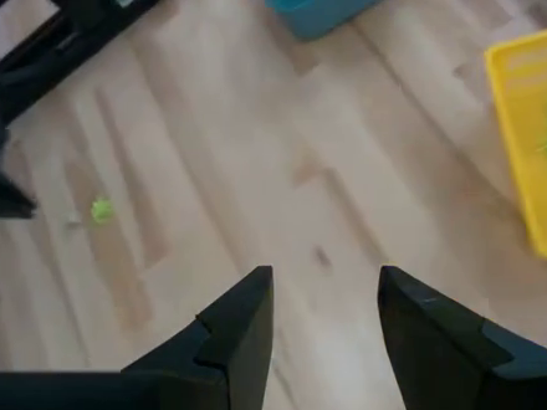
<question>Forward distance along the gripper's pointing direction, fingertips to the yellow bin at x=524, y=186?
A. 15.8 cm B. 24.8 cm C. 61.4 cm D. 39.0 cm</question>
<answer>A</answer>
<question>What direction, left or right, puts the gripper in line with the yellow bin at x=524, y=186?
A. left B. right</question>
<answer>B</answer>
